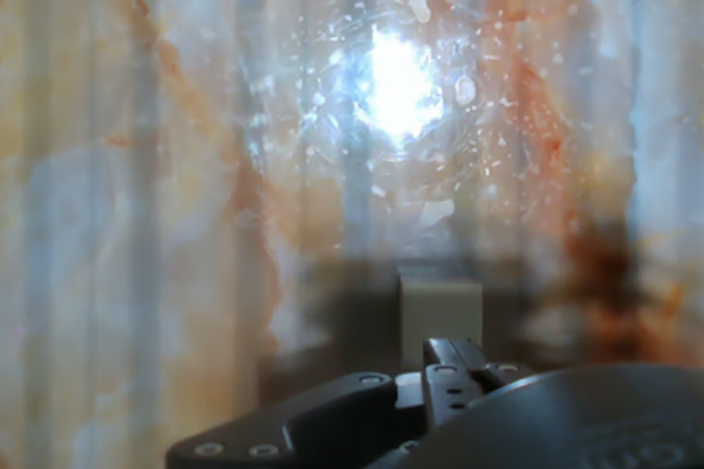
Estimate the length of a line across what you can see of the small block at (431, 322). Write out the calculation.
Real size ≈ 3.1 cm
Opposite edges: (400, 322), (482, 322)
Apparent size = 482 − 400 = 82 px
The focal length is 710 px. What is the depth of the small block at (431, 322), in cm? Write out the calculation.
Distance = focal length × real size ÷ apparent size = 710 × 3.1 ÷ 82 = 26.8 cm
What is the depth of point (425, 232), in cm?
29.9
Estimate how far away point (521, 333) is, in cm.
29.7
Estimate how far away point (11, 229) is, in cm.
30.7
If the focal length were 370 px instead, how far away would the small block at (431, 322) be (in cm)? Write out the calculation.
Distance = focal length × real size ÷ apparent size = 370 × 3.1 ÷ 82 = 14.0 cm
